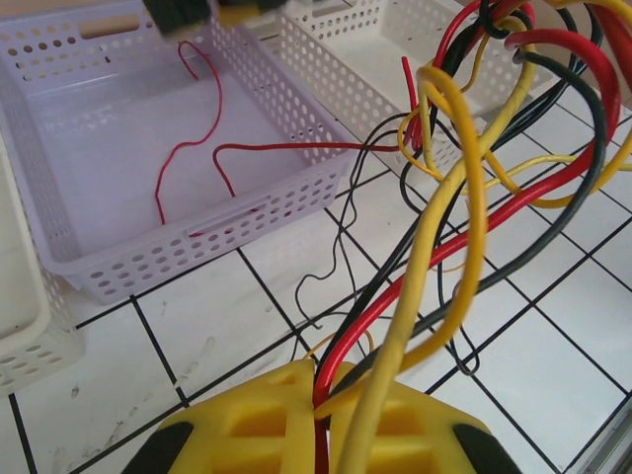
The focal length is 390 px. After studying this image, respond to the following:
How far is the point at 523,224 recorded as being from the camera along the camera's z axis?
416 millimetres

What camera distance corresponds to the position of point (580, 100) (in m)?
0.56

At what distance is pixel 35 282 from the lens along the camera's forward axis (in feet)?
0.80

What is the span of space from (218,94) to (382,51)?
259 millimetres

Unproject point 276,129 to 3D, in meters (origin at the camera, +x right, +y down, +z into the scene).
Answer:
(-0.044, -0.128, 0.456)

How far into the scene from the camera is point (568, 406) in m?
0.31

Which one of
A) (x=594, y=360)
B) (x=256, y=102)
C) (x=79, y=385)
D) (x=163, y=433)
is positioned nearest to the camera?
(x=163, y=433)

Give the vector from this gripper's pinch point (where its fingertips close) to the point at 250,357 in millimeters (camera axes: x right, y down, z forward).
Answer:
(-52, 60, 217)

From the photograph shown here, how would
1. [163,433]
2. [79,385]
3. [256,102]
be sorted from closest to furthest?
[163,433] → [79,385] → [256,102]

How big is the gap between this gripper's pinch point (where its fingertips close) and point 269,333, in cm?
23.7

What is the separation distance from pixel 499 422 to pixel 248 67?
437 mm

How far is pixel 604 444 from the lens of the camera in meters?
0.30

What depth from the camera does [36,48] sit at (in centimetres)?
42.5

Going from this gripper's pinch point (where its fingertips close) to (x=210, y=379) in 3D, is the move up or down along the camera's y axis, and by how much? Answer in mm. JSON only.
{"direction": "down", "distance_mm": 73}

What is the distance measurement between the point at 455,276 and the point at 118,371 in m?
0.30

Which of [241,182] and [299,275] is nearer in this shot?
[299,275]

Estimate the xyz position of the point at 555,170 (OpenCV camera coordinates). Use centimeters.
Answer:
(29.3, -8.4, 47.1)

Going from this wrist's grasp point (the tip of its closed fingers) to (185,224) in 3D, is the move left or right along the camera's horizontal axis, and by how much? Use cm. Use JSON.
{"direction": "left", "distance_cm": 9.4}

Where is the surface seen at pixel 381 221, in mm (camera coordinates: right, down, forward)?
(69, -18, 401)

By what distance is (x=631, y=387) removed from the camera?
325 millimetres

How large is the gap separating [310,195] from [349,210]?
0.202 ft

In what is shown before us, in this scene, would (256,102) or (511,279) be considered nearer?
(511,279)

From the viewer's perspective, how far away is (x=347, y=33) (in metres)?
0.57

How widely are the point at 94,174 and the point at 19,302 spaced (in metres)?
0.14

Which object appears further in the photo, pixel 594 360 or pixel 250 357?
pixel 594 360

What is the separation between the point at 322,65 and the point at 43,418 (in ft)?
1.38

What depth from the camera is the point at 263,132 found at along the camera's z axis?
45.5 cm
